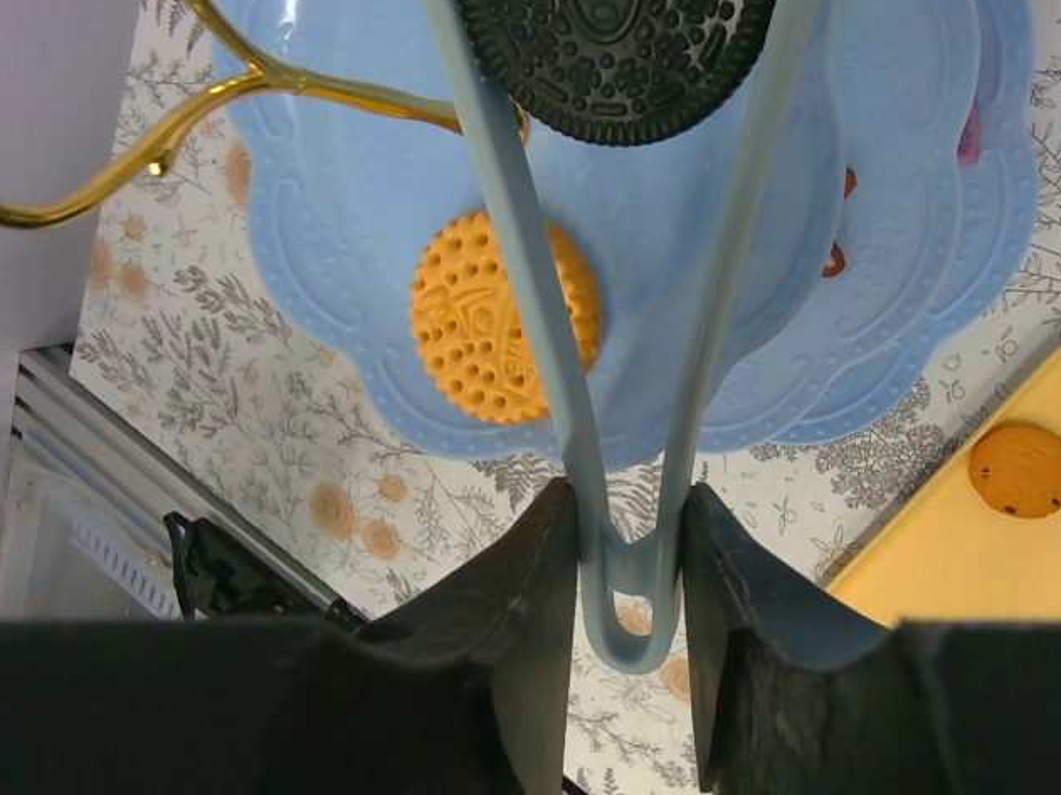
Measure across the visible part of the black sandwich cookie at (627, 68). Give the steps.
True size ≈ 3.9 cm
Endpoints: (481, 68), (750, 68)
Size in pixels = 750 − 481 = 269 px
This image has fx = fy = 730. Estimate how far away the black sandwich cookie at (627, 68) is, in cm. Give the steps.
Depth = focal length × true size / size in pixels = 730 × 3.9 / 269 = 10.6 cm
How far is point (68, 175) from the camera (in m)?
0.507
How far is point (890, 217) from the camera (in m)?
0.220
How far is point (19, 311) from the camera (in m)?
0.545
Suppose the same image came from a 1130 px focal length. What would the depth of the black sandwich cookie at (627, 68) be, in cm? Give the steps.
Depth = focal length × true size / size in pixels = 1130 × 3.9 / 269 = 16.4 cm
